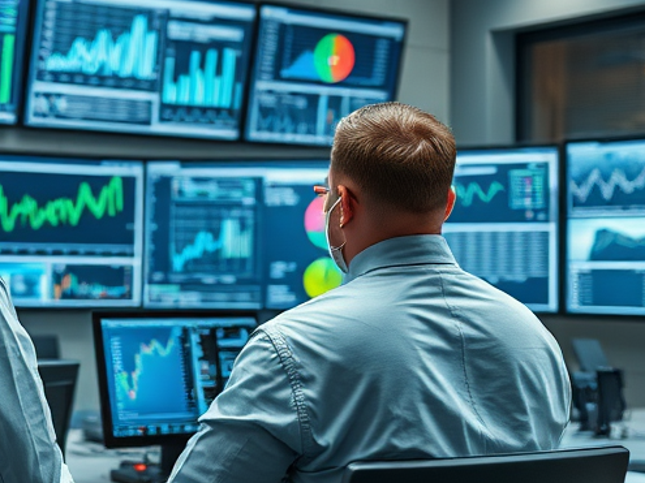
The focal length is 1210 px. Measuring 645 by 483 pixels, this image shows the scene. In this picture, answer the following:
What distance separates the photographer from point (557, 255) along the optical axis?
4000 millimetres

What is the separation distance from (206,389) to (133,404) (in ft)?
0.55

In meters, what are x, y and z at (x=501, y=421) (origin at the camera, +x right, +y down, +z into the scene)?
(0.22, 0.23, 1.58)

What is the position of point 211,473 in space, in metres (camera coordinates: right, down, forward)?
(-0.14, 0.29, 1.51)

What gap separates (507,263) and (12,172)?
165 cm

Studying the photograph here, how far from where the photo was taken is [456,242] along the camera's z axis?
415 centimetres

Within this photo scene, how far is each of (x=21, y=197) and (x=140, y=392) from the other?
5.05 ft

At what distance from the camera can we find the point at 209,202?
4051 millimetres

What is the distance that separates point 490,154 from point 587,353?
824 mm

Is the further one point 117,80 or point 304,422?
point 117,80

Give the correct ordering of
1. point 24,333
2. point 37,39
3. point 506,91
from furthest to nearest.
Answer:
point 506,91
point 37,39
point 24,333

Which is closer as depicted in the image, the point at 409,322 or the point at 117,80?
the point at 409,322

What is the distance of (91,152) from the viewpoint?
413 cm

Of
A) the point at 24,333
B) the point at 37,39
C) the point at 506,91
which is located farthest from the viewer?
the point at 506,91

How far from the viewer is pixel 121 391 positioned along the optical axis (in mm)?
2508

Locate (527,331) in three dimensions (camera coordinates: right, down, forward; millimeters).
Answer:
(265, 117, 1627)

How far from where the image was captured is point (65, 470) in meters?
1.62

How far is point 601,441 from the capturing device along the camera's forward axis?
3.25 m

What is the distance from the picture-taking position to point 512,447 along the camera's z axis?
62.4 inches

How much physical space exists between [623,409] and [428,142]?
2050 mm

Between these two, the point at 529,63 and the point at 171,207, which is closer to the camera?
the point at 171,207

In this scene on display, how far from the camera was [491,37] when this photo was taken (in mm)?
4941

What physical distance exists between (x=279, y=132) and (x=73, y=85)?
2.72 feet
